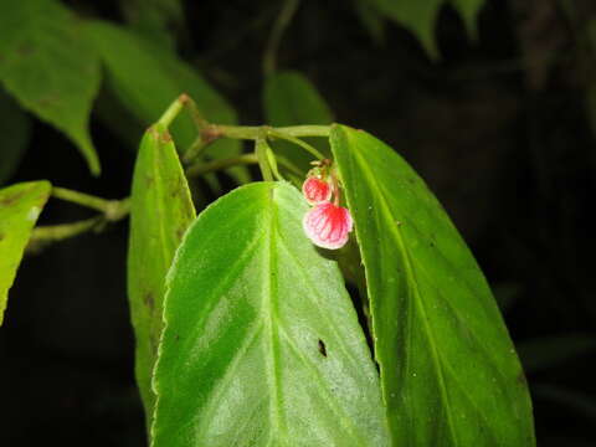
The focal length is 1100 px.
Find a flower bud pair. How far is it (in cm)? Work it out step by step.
Location: (325, 215)
Opposite edges: (314, 176), (335, 248)
Size in pixels = √((335 − 314)² + (248 − 176)²) = 75 px
Real size ≈ 1.3 cm
Depth = focal length × real size ÷ size in pixels = 1100 × 1.3 ÷ 75 = 19.1 cm
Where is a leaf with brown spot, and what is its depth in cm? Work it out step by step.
Location: (153, 243)
Opposite edges: (148, 420), (163, 127)
Size in pixels = √((163 − 148)² + (420 − 127)²) = 293 px
Real size ≈ 5.4 cm
Depth = focal length × real size ÷ size in pixels = 1100 × 5.4 ÷ 293 = 20.3 cm
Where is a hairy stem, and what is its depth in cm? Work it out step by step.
Location: (220, 164)
Opposite edges: (185, 173), (256, 157)
Size in pixels = √((256 − 185)² + (173 − 157)²) = 73 px
Real size ≈ 1.6 cm
Depth = focal length × real size ÷ size in pixels = 1100 × 1.6 ÷ 73 = 24.1 cm
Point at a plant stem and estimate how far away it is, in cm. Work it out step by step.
Location: (278, 130)
Opposite edges: (211, 130), (330, 130)
Size in pixels = 330 − 211 = 119 px
Real size ≈ 2.3 cm
Depth = focal length × real size ÷ size in pixels = 1100 × 2.3 ÷ 119 = 21.3 cm
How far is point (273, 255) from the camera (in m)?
0.185
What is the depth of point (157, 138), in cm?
20.8
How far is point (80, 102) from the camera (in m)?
0.300
